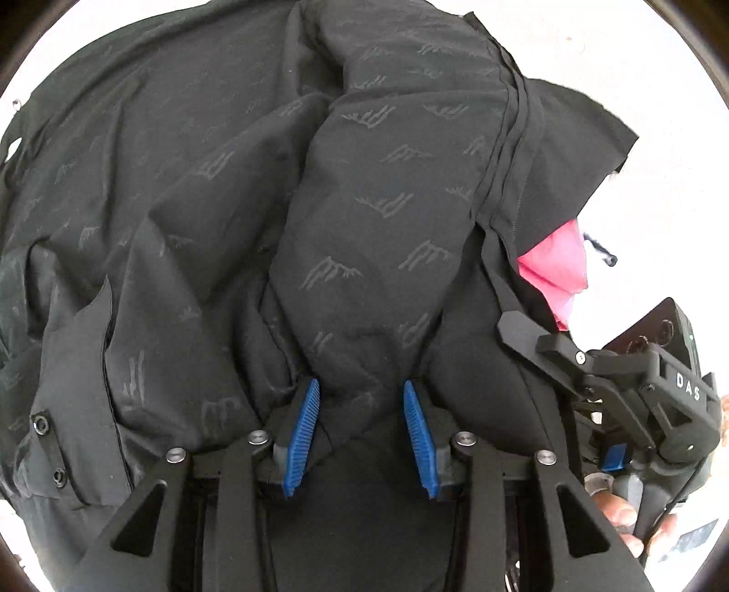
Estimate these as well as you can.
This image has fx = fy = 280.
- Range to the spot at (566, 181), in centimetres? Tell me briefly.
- From the lens, the spot at (566, 181) is about 13.1 cm away.
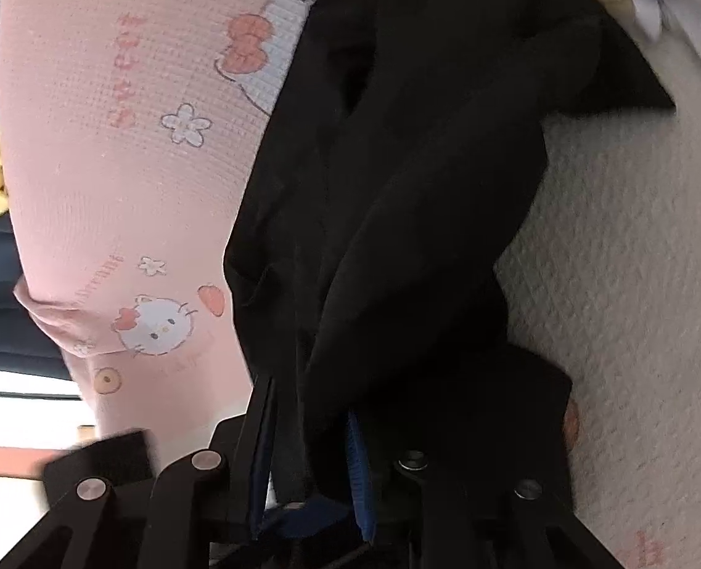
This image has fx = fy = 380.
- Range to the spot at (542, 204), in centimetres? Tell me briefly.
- From the lens, the spot at (542, 204) is about 16.5 cm away.
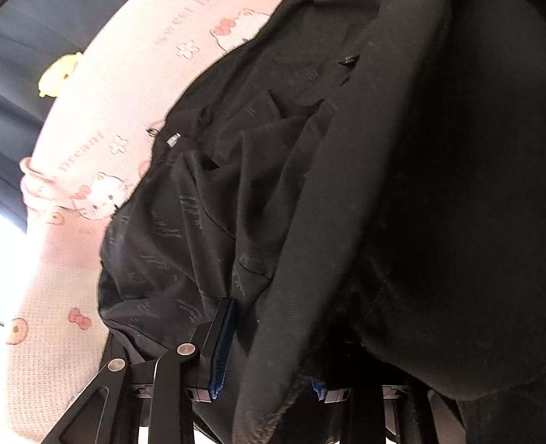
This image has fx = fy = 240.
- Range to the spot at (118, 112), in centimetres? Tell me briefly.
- From the lens, the spot at (118, 112) is about 49.9 cm away.
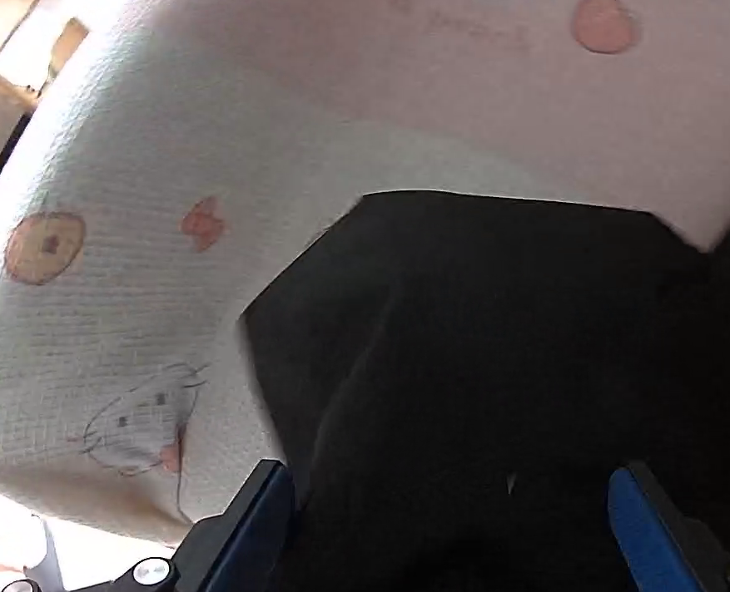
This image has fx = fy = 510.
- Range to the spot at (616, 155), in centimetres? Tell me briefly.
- From the lens, the spot at (616, 155) is about 33.0 cm away.
